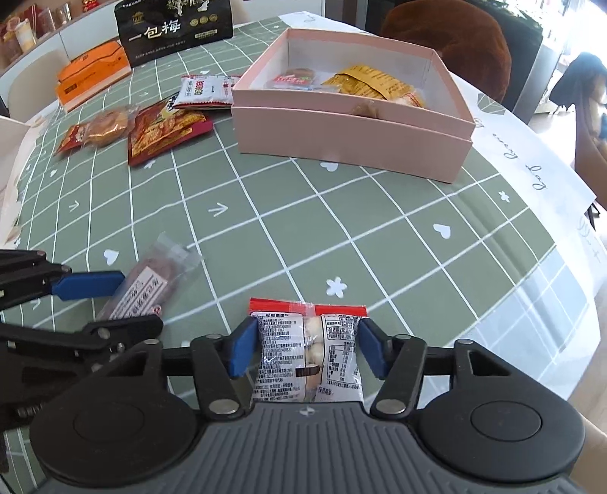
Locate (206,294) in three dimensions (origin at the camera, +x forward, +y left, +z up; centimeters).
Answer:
(17.6, 6.5, -2.5)

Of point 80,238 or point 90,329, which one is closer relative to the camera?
point 90,329

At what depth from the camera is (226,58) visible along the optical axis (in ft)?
1.214

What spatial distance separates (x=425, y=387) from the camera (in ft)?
0.468

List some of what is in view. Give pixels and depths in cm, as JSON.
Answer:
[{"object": "checked tabletop", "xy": [342, 228], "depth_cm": 20.2}, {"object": "puffy red-edged snack pouch", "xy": [308, 355], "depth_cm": 12.6}, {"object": "rigid pink cardboard box", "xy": [353, 131], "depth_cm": 20.6}]

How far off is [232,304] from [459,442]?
0.503 feet

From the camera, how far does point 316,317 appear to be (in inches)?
5.31

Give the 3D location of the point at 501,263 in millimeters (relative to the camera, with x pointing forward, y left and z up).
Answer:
(189, -157, -6)

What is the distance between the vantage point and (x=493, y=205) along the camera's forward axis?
218mm

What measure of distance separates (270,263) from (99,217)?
17.3 centimetres

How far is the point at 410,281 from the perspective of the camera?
0.597 ft

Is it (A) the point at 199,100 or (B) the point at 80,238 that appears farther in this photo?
(A) the point at 199,100

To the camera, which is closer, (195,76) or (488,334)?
(488,334)

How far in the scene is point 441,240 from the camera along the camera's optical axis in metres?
0.198

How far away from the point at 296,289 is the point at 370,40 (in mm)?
321

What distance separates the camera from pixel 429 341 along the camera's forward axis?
0.531 ft

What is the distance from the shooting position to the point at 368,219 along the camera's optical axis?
0.206 m

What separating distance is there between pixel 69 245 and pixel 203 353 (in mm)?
224
